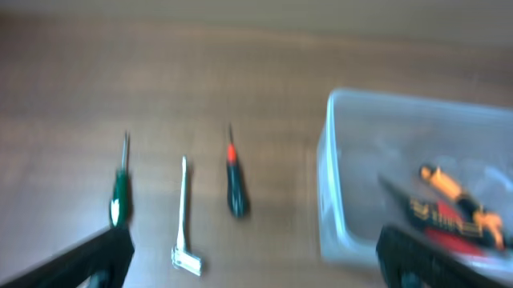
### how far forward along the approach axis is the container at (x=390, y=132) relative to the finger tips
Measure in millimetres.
The container at (x=390, y=132): 246 millimetres.

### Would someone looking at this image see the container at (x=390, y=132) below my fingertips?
No.

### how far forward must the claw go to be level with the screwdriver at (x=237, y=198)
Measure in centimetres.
The screwdriver at (x=237, y=198) is 17.7 centimetres ahead.

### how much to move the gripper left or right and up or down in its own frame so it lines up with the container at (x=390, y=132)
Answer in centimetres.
In the gripper's own frame, pointing the fingers straight at the container at (x=390, y=132) calls for a shift of 17.8 centimetres to the right and 6.4 centimetres down.

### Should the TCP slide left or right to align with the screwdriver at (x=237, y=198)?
Left, judging by the image.

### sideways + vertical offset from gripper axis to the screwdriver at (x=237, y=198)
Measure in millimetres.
Go 22 millimetres to the left and 120 millimetres down.

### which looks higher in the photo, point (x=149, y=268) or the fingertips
In the photo, the fingertips appear higher than point (x=149, y=268).

